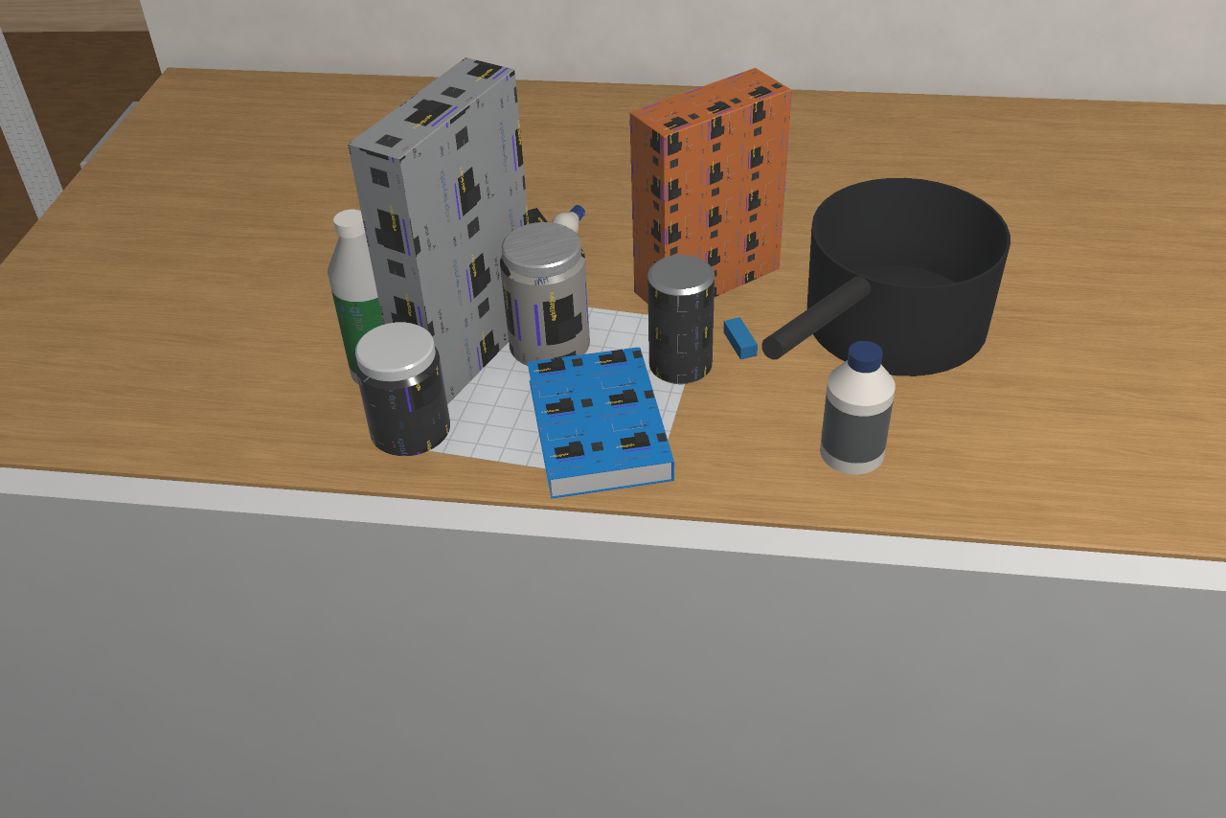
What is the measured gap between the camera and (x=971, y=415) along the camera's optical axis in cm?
123.4

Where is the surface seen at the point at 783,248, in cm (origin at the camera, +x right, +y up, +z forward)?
(19.9, 18.8, 145.6)

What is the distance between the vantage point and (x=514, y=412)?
1.258m

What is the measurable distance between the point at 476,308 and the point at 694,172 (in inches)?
10.29

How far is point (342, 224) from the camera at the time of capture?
1181 millimetres

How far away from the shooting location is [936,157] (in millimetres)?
1594

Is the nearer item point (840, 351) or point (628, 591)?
point (628, 591)

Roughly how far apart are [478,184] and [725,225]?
28.8 cm

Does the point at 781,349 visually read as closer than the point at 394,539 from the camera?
No

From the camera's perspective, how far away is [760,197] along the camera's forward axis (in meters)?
1.338

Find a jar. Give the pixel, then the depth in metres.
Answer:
[545, 292], 1.231 metres

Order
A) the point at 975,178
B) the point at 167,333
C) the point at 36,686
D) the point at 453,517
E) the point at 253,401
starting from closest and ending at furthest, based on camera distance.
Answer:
the point at 453,517, the point at 36,686, the point at 253,401, the point at 167,333, the point at 975,178

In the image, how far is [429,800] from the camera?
0.887 metres

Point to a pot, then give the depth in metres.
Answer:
[903, 252], 1.405 metres

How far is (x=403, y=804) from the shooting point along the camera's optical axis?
896 mm

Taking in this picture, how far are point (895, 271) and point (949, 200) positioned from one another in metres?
0.106

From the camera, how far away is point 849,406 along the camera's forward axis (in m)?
1.125

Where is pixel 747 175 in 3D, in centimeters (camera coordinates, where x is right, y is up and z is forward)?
(14.2, 24.6, 130.7)

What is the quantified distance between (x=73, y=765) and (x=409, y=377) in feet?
1.403
